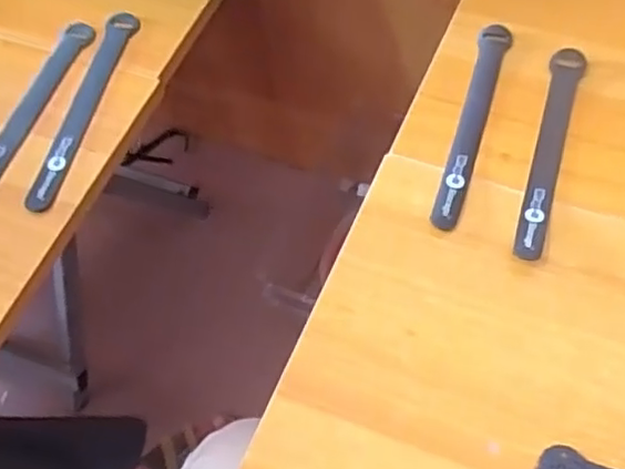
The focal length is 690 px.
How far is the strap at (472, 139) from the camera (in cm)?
51.5
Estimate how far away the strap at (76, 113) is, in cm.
53.4
